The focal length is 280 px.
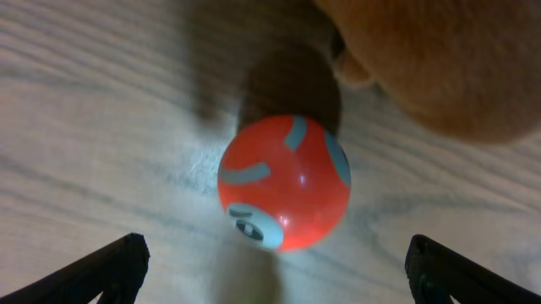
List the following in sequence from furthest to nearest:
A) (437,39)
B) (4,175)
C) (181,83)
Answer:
1. (4,175)
2. (181,83)
3. (437,39)

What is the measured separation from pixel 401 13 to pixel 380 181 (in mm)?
110

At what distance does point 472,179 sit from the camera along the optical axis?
0.158 meters

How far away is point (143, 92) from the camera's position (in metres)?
0.142

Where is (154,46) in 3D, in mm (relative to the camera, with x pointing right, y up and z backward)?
(-58, 52, -133)

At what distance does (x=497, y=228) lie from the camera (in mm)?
171

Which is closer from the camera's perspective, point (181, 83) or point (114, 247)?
point (114, 247)

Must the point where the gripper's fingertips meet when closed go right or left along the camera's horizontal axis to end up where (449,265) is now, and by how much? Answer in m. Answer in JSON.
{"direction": "right", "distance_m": 0.048}

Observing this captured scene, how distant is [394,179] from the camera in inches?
6.26

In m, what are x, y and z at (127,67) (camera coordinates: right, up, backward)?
(-0.073, 0.043, -0.137)

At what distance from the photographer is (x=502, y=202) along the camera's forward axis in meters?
0.164

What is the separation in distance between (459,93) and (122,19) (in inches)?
5.57

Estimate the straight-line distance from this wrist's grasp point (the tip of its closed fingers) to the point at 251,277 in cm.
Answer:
10.7

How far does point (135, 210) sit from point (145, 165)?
3.3 centimetres

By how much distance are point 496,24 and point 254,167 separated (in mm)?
77

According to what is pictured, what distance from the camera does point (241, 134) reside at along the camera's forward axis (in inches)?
4.56

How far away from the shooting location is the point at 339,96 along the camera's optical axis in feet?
0.465

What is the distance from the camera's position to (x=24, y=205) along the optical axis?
168 mm

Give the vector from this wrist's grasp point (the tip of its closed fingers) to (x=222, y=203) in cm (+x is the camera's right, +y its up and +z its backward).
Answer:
(-2.0, 1.3, -1.9)

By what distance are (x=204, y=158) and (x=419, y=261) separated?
0.373 ft

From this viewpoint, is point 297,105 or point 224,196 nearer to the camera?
point 224,196

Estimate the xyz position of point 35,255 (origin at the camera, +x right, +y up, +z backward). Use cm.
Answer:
(-16.0, -7.0, -18.3)

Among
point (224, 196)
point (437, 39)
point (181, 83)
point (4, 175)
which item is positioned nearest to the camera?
point (437, 39)

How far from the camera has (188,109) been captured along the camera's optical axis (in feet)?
0.474

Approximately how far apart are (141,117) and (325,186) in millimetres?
105

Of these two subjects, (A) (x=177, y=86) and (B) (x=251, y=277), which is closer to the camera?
(A) (x=177, y=86)

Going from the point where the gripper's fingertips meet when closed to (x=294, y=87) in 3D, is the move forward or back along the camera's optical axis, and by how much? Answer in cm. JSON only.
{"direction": "forward", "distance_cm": 4.5}
